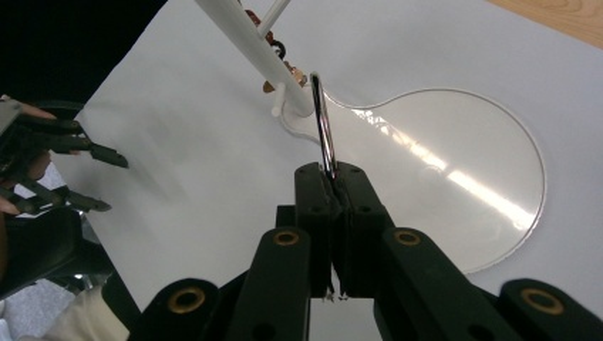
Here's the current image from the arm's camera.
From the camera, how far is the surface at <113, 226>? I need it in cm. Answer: approximately 41.7 cm
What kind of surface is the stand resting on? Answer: It rests on a plain, pale white or light grey tabletop or sheet.
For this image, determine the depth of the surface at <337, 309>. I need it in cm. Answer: approximately 29.0 cm
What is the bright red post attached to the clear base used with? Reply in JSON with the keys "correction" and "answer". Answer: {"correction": "The post is white, not red.", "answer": "Small brown and gold-coloured items are hanging by it."}
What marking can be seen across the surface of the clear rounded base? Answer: A bright broken streak of reflected light runs across it.
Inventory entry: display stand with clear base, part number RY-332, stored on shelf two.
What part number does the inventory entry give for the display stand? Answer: The part number given for the display stand is RY-332.
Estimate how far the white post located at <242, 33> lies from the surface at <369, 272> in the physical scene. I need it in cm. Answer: approximately 18.1 cm
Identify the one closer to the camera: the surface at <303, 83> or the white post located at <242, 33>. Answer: the white post located at <242, 33>
